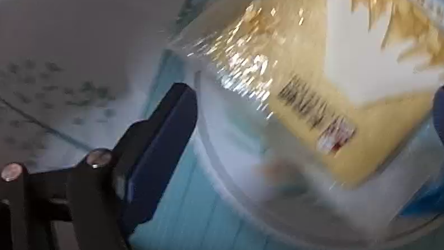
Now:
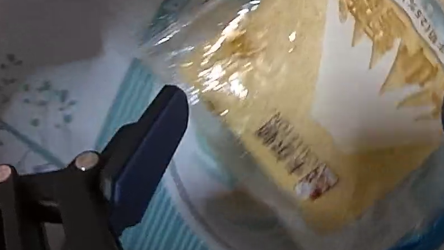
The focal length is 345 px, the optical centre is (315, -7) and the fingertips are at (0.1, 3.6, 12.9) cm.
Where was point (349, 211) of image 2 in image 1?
[369, 161]
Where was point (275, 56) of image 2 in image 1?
[288, 29]
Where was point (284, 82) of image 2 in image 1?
[298, 50]
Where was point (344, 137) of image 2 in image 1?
[355, 89]
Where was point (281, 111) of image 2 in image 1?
[298, 74]
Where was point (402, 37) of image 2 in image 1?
[394, 1]
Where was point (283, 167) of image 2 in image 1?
[304, 123]
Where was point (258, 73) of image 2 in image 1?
[275, 45]
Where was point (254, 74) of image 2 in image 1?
[272, 46]
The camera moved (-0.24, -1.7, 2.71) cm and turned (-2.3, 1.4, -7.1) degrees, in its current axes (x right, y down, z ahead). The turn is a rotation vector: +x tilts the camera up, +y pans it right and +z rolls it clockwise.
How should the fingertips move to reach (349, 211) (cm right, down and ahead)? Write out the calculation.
In image 1: (369, 161)
Lens distortion: too large to triangulate
Depth by eye ≈ 12.4 cm
Right of the camera ≈ 1.5 cm
Down from the camera ≈ 9.2 cm
Offset = (right, down, depth) - fingertips = (1.5, 9.2, 12.4) - (0.1, 3.6, 12.9) = (1.4, 5.6, -0.5) cm
Between the fingers? no
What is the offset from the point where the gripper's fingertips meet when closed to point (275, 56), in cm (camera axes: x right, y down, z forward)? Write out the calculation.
In image 1: (288, 29)
Lens distortion: small
With the camera's turn undone = (288, 29) rotated by (2.3, -1.4, 7.1) degrees = (276, 11)
Shift in y = 11 - 56 = -45 px
Pixels from centre = 11 - (-7) = 18 px
Depth = (focal length × move down - pixels from centre × move ahead) / shift = (345 × (-1.7) - 18 × 2.71) / (-45) = (-586.5 - 48.78) / (-45) = -635.28 / (-45) = 14.1 cm
Right of the camera = (x - centre x) × depth / focal length = (275 - 315) × 14.1 / 345 = -1.6 cm
Down from the camera = (y - centre y) × depth / focal length = (56 - (-7)) × 14.1 / 345 = 2.6 cm
Offset = (right, down, depth) - fingertips = (-1.6, 2.6, 14.1) - (0.1, 3.6, 12.9) = (-1.7, -1.0, 1.2) cm
Between the fingers? maybe
